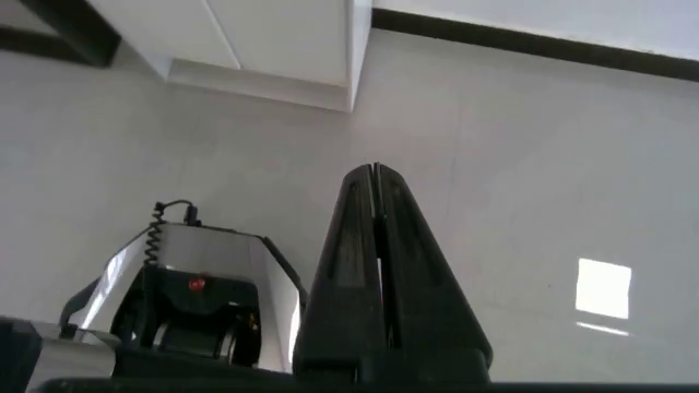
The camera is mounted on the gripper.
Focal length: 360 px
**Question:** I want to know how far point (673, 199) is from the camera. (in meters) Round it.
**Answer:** approx. 1.01 m

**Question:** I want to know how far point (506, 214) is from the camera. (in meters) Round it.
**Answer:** approx. 0.99 m

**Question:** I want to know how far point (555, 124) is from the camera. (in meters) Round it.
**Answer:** approx. 1.03 m

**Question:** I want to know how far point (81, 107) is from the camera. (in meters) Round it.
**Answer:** approx. 1.03 m

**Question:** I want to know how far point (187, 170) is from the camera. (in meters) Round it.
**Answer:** approx. 1.00 m

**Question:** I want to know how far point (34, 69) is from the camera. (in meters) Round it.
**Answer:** approx. 1.05 m

